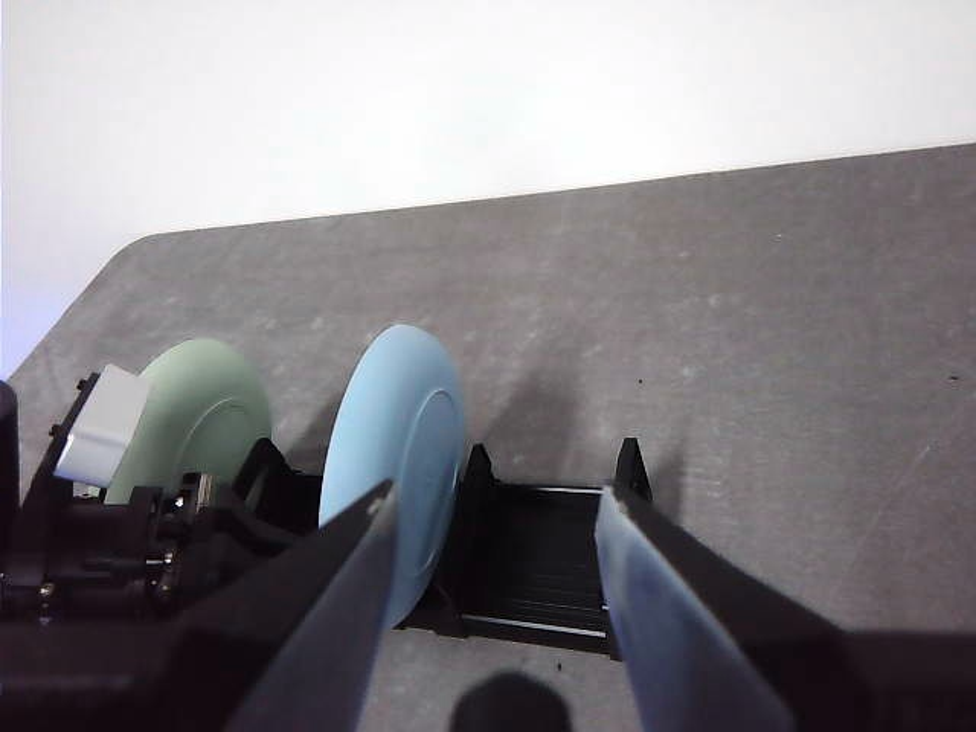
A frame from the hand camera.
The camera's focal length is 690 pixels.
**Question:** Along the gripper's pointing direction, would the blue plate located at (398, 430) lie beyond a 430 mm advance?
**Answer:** no

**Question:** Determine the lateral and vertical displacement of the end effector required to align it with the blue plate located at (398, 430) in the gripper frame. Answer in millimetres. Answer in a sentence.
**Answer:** The gripper should go 52 mm to the left and 89 mm down.

